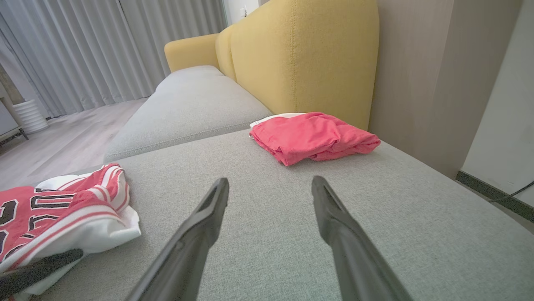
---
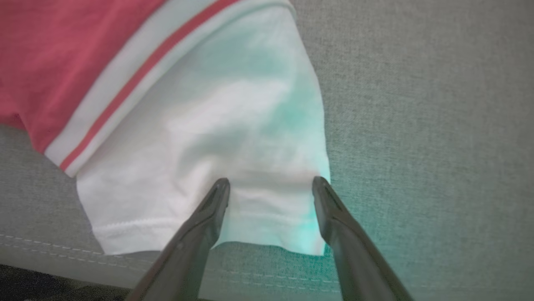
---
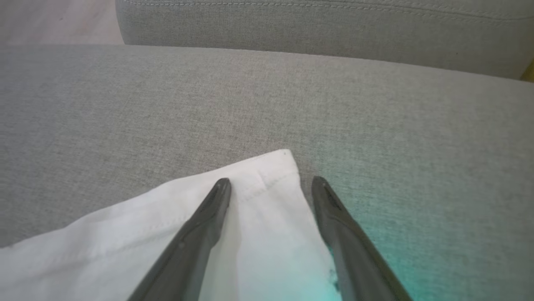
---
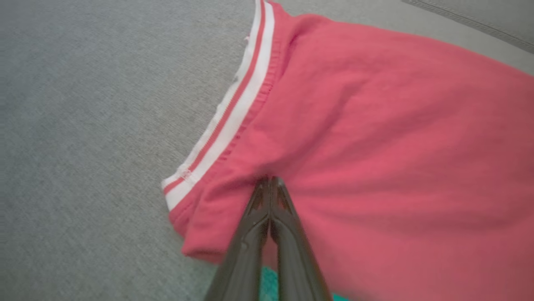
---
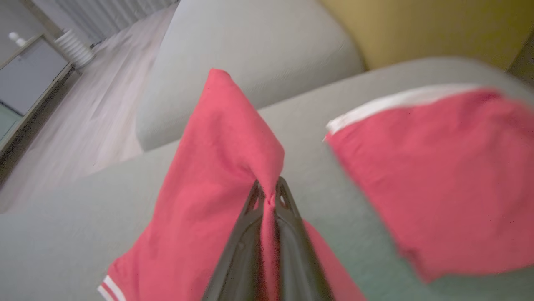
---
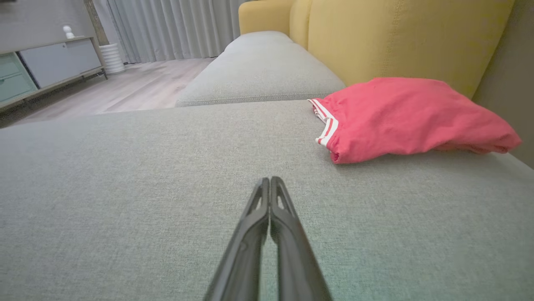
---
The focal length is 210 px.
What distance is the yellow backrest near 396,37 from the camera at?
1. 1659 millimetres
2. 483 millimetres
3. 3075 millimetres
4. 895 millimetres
2
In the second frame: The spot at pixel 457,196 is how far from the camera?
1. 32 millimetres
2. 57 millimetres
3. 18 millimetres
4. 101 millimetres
4
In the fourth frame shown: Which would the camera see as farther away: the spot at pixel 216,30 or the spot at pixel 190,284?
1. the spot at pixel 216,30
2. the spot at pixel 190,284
1
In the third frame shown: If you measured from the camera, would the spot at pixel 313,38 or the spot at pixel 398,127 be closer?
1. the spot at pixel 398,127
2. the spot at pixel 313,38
1
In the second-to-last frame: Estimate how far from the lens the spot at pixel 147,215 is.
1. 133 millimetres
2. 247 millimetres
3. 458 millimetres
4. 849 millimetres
2
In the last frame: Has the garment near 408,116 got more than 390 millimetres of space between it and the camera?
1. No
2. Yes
1
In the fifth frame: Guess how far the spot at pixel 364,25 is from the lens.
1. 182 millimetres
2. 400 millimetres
2
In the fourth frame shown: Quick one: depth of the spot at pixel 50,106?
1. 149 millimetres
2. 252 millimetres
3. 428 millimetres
1
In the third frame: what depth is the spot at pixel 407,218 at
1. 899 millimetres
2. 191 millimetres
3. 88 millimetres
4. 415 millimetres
3
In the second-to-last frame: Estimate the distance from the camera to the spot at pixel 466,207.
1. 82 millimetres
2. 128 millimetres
2
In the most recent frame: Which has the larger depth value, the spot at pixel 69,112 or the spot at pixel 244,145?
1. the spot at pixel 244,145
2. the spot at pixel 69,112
2
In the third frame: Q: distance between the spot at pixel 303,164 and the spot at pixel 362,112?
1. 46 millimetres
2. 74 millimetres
1
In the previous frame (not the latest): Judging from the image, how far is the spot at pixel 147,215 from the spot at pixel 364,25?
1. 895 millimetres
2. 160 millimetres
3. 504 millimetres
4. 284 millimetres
3
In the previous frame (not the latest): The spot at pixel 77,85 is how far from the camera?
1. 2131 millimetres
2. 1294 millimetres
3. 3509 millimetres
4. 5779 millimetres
1
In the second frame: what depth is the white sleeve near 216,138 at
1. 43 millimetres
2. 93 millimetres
2
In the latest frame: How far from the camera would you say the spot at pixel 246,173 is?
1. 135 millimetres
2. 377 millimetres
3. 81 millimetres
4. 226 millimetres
4
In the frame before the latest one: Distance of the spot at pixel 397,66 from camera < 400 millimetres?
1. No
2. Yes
2
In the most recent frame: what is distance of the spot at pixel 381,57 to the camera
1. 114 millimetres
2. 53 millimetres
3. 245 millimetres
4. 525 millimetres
4
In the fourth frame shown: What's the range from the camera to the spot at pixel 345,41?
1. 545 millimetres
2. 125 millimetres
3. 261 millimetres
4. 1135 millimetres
2
